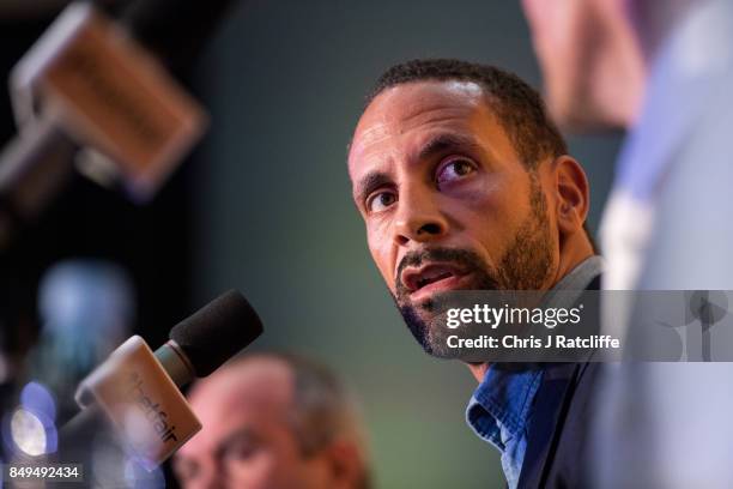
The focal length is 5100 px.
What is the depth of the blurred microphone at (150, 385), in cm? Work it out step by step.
Opposite edges: (61, 461), (241, 292)
True span parallel to the image plane: about 17.7 cm
Apparent span = sqrt((241 - 61)^2 + (461 - 292)^2) = 247 px
Depth = focal length * true span / apparent span = 5100 * 17.7 / 247 = 365.5 cm
